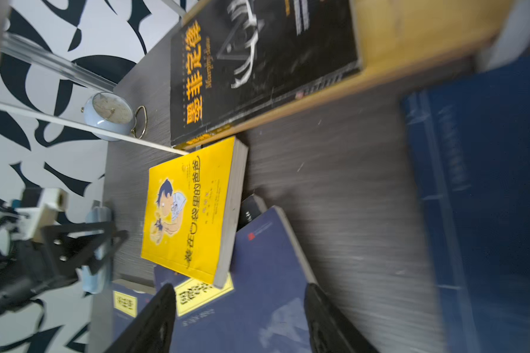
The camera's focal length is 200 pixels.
(1) If you read the image row by row starting at the bottom edge, which of the navy book at (x=246, y=318) or the yellow book at (x=194, y=184) comes up first?
a) the navy book
b) the yellow book
Solution: a
(2) Sweeping a ruler's edge top-to-bottom across the picture, which object does it meet first, the navy book at (x=246, y=318) or the yellow book at (x=194, y=184)?
a) the yellow book
b) the navy book
Solution: a
(3) In the camera's view, which direction should the gripper travel to get farther from the yellow book at (x=194, y=184), right or left?
a) right
b) left
Solution: a
(4) Under the rule 'ignore the navy book at (x=246, y=318) unless it is the nearer of it and the yellow book at (x=194, y=184) to the lens', is the navy book at (x=246, y=318) ignored?
a) no
b) yes
Solution: a
